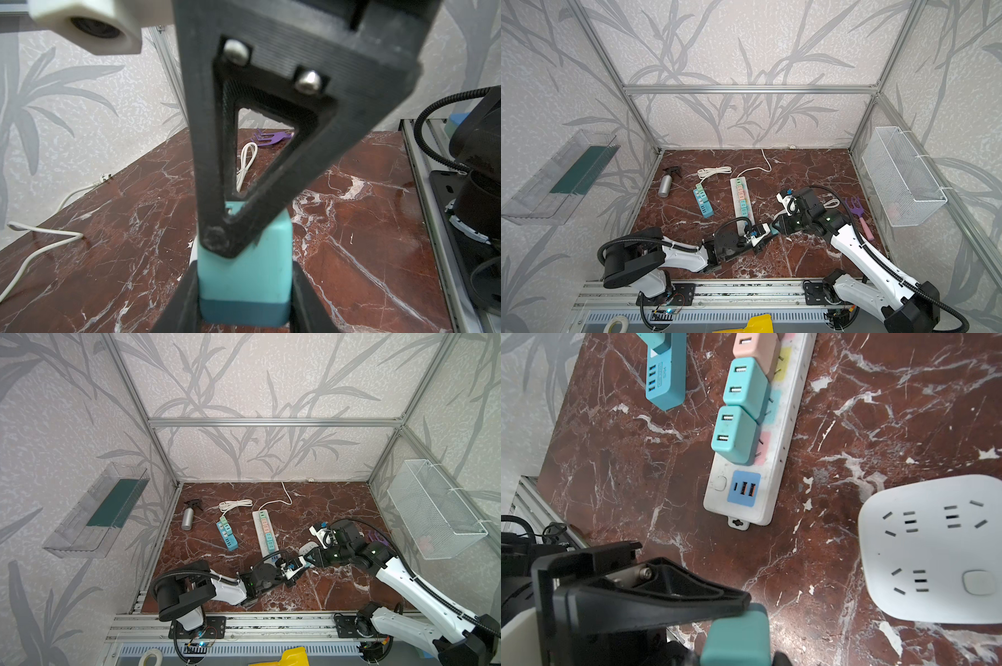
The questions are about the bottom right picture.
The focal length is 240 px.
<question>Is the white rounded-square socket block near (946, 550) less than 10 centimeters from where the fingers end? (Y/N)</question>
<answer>N.</answer>
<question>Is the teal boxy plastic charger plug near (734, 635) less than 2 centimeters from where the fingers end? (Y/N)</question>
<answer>Y.</answer>
